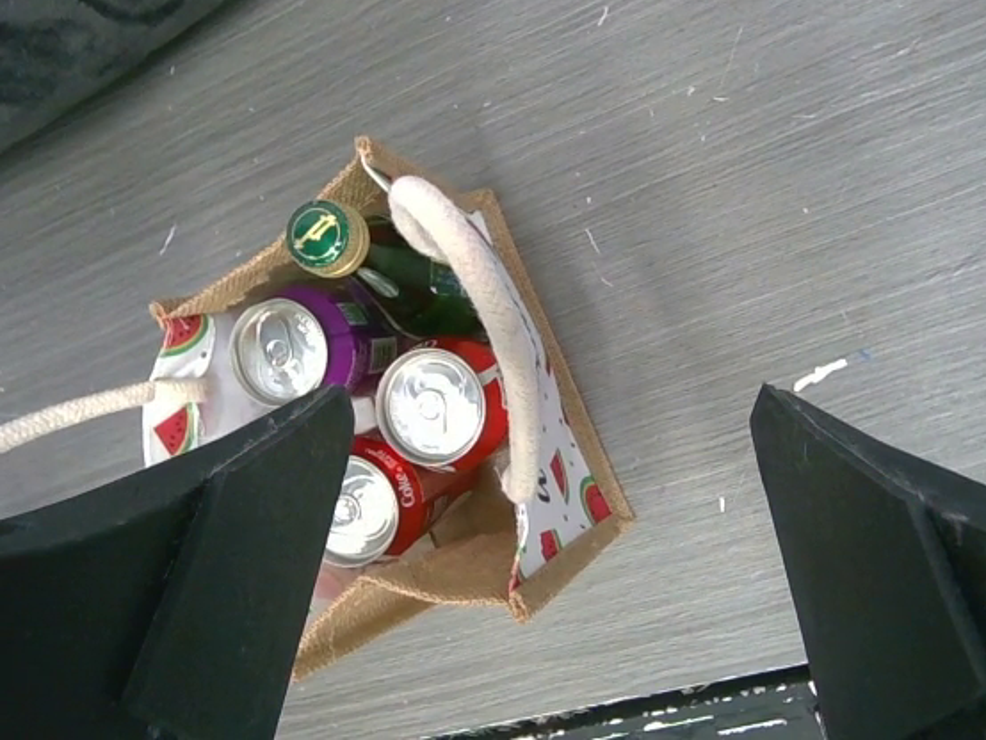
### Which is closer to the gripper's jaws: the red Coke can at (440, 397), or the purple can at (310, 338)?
red Coke can

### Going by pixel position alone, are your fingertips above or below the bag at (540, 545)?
above

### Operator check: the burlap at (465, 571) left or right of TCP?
left

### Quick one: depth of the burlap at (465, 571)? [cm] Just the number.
30.6

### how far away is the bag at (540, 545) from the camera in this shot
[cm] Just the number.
30.5

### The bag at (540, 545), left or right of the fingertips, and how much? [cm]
left 0.6

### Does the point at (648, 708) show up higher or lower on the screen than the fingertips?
lower

